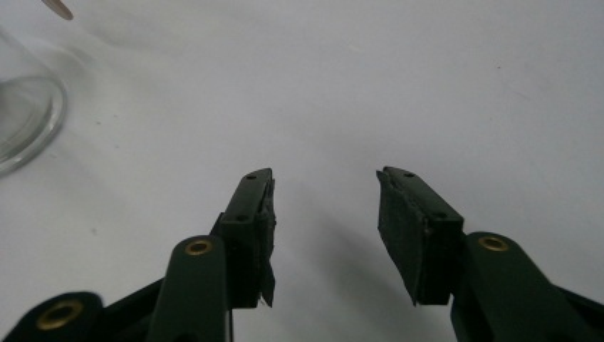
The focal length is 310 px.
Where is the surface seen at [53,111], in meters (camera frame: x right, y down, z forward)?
(-0.142, -0.034, 0.176)

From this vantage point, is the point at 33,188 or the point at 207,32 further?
the point at 207,32

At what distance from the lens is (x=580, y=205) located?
130 mm

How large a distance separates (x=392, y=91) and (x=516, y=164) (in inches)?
2.66

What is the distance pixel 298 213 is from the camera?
0.138 meters

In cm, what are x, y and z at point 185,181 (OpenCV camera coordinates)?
(-5.6, 0.5, 14.9)

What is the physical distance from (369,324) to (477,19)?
181mm

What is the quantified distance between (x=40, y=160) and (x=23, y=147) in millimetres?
13

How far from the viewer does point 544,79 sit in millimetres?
161

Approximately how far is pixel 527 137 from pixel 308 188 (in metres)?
0.107

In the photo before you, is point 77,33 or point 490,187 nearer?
point 490,187

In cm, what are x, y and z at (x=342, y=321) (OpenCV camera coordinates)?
(1.6, 5.7, 11.7)

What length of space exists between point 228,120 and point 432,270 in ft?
0.415

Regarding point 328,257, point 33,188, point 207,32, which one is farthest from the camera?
point 207,32

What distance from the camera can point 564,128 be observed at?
14.7 centimetres

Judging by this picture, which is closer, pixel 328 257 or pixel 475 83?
pixel 328 257

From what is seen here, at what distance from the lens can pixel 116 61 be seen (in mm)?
191

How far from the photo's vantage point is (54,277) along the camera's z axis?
0.435ft

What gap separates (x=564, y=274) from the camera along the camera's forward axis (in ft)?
0.388

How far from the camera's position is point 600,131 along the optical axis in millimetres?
145

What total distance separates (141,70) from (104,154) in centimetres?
5.8

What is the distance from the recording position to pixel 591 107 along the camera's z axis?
5.94 inches

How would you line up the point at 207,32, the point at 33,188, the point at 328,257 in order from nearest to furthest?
the point at 328,257, the point at 33,188, the point at 207,32
